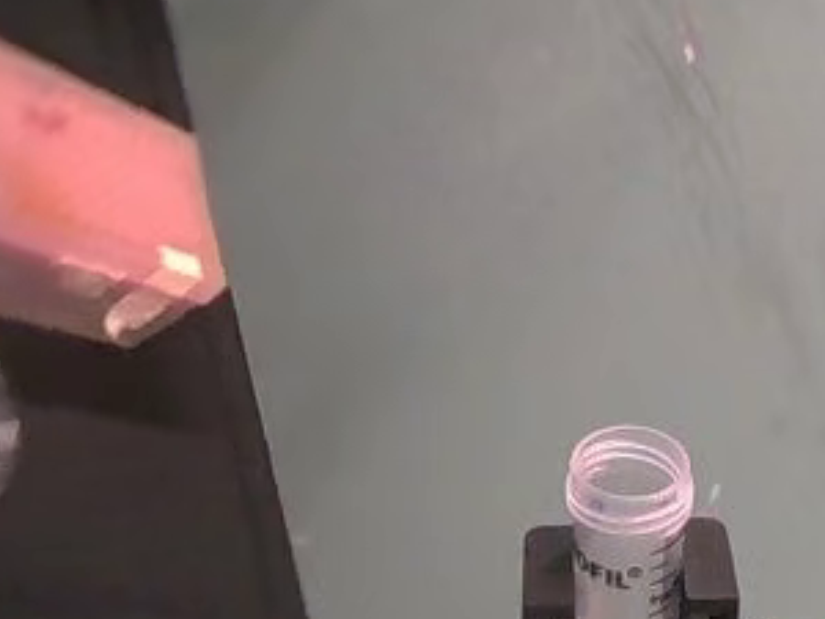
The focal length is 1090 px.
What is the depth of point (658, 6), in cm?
87.5
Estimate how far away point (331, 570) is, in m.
0.876
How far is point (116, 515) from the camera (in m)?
0.396
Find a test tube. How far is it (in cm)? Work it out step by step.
Location: (631, 491)
Endpoints: (576, 601), (677, 601)
Apparent size = 677 - 576 = 101 px
Real size ≈ 1.4 cm
Distance from the camera = focal length × real size / apparent size = 1090 × 1.4 / 101 = 15.1 cm
